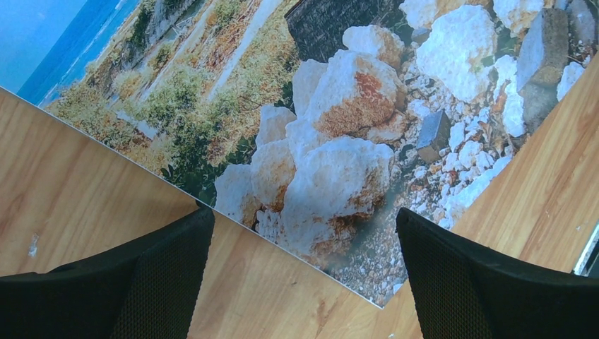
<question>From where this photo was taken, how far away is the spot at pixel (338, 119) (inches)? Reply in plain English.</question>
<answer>Looks like 6.2 inches.</answer>
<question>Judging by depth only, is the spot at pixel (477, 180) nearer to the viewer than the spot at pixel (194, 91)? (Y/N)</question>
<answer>N</answer>
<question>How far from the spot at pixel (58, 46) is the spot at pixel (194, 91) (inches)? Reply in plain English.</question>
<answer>I get 2.0 inches.</answer>
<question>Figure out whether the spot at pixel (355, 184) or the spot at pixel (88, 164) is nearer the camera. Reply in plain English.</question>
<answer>It looks like the spot at pixel (88, 164) is nearer.</answer>
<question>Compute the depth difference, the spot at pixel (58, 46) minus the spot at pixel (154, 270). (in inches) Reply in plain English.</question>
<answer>1.0 inches, approximately.</answer>
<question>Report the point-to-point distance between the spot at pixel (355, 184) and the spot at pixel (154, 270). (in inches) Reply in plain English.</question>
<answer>It's about 4.2 inches.</answer>
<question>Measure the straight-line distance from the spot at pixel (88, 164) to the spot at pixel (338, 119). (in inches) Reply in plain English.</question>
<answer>My estimate is 4.6 inches.</answer>
